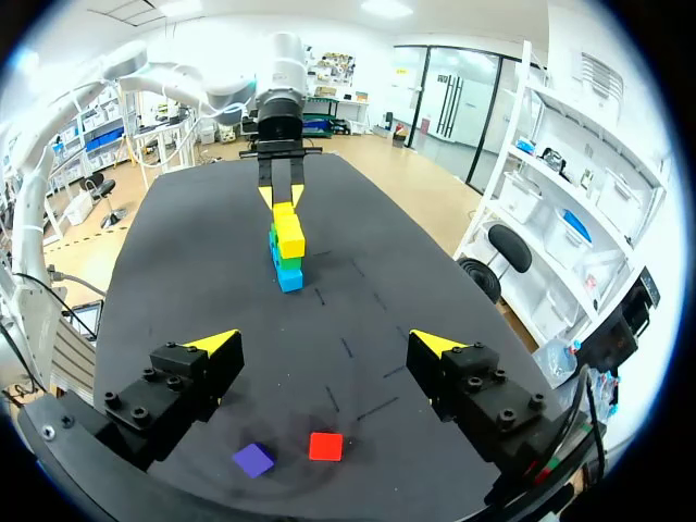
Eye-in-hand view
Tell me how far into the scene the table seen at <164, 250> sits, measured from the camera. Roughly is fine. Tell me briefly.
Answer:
Around 359 mm.
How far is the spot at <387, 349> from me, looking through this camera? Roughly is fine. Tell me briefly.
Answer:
It's 283 mm away.
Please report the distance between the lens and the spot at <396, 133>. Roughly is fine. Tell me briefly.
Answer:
Roughly 4048 mm.
